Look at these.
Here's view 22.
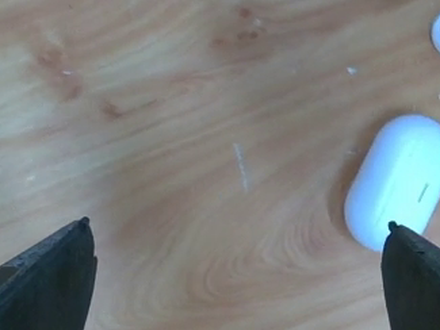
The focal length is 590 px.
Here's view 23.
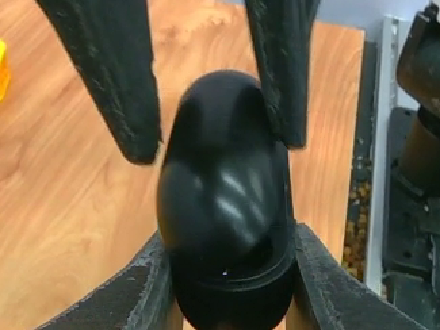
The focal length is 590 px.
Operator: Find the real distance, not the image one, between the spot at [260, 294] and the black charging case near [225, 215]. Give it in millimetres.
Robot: roughly 16 millimeters
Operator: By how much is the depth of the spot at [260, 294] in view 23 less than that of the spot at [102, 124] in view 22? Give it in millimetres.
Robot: 163 millimeters
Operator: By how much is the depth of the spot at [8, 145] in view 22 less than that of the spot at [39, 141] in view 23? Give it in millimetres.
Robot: 197 millimeters
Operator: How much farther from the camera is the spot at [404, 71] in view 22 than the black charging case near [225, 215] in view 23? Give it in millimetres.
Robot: 173 millimeters
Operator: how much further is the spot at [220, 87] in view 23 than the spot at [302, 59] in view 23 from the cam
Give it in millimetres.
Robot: roughly 22 millimeters
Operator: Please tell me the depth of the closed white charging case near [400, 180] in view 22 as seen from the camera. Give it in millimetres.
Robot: roughly 263 millimeters
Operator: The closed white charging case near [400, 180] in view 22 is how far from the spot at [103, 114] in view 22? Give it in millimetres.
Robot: roughly 140 millimeters
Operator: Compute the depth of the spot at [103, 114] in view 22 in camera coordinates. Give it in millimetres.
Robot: roughly 275 millimeters
